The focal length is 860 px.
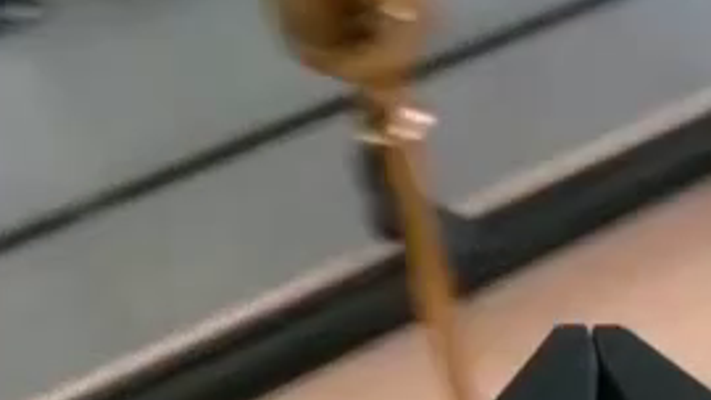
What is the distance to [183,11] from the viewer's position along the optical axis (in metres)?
2.388

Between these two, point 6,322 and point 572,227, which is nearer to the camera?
point 572,227

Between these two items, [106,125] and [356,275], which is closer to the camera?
[356,275]

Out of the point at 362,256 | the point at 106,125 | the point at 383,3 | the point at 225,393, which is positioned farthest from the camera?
the point at 106,125

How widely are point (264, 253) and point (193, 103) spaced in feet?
1.872

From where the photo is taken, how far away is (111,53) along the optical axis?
228.7 cm

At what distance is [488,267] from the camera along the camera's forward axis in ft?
1.049

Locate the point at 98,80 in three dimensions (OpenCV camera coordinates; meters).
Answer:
(-0.601, -0.286, 2.206)

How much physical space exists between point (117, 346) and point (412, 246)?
141.7 centimetres

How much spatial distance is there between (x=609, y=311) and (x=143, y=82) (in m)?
1.966

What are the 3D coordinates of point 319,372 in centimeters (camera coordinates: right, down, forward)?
(-1.1, 6.1, 30.9)

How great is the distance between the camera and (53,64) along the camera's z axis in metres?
2.312

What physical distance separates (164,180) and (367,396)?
1583mm

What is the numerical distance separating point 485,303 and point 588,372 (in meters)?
0.230

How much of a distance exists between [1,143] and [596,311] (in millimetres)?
1983

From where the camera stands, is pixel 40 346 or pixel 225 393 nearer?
pixel 225 393

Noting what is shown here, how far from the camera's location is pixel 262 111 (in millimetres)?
1932

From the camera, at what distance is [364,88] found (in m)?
0.135

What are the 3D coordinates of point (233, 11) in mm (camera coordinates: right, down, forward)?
(-304, -489, 2330)

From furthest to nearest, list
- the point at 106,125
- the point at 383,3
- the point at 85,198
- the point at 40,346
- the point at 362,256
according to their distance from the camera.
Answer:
the point at 106,125
the point at 85,198
the point at 40,346
the point at 362,256
the point at 383,3

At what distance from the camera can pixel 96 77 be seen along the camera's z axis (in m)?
2.219

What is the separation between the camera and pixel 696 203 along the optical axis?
0.322 meters

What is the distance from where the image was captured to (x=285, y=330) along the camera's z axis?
312mm
